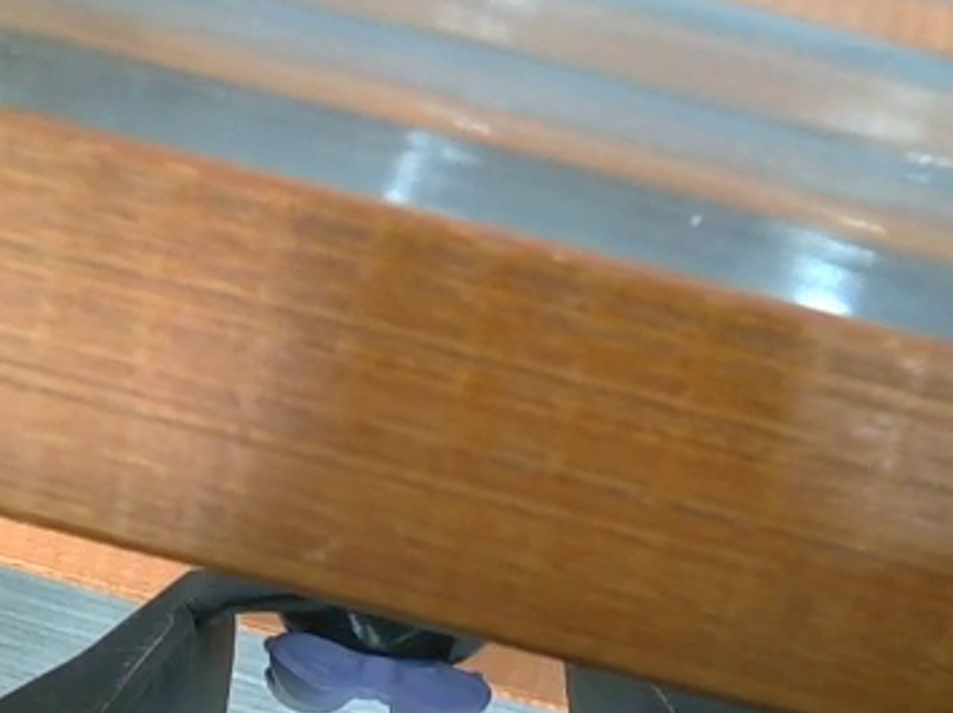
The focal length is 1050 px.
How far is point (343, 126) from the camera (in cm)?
19.9
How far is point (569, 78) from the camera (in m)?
0.20
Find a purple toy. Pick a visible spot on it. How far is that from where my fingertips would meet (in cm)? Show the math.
Where the fingertips would meet: pixel (395, 600), depth ≈ 14.9 cm
Purple toy: pixel (319, 674), depth ≈ 14.6 cm
Ahead = object depth - fingertip depth = 14.6 - 14.9 = -0.3 cm
Right of the fingertips ≈ -1.1 cm
Down from the fingertips ≈ 1.0 cm
Total distance = √(ahead² + right² + down²) = √((-0.3)² + (-1.1)² + 1.0²) = 1.5 cm
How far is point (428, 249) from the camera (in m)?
0.08
